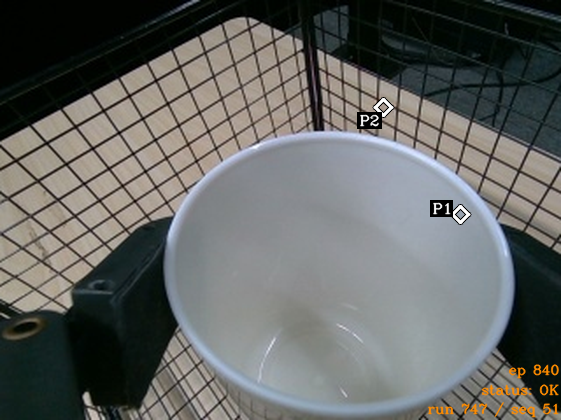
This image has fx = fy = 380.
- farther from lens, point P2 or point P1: Point P2.
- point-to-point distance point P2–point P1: 29.0 cm.
